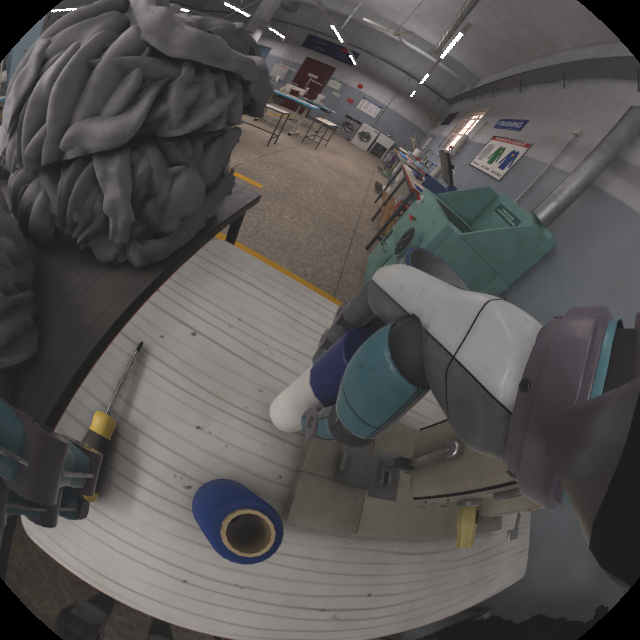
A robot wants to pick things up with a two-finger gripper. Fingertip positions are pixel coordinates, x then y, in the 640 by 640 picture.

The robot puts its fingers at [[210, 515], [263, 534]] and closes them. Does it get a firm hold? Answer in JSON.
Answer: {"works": false, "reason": "too_narrow"}

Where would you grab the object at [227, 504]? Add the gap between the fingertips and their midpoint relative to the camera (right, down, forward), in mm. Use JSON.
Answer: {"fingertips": [[198, 546], [273, 494]], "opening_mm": 74, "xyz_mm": [-60, 147, 131]}

